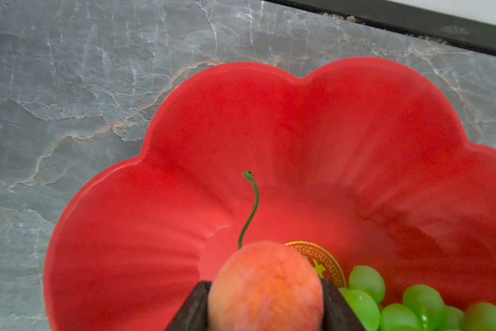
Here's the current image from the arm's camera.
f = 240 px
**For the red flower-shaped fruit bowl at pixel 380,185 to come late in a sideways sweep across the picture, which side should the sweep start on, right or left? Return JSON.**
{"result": "left"}

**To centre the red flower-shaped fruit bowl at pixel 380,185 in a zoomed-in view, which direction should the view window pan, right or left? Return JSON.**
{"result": "right"}

